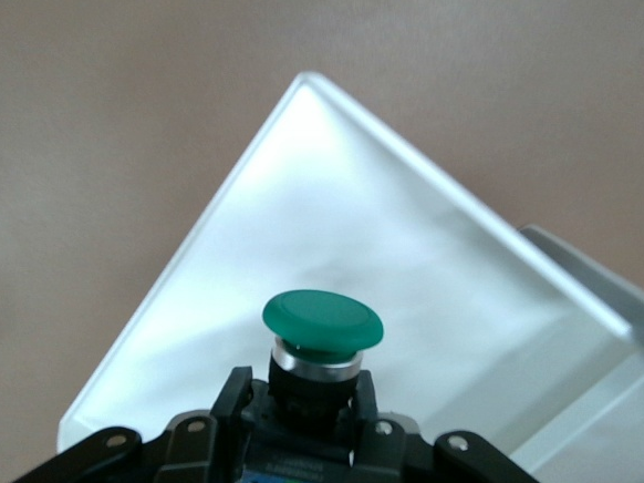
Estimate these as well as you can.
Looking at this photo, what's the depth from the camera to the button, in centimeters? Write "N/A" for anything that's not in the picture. 13.5 centimetres
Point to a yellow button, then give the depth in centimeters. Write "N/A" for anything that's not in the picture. N/A
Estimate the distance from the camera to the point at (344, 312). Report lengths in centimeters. 14.5 centimetres
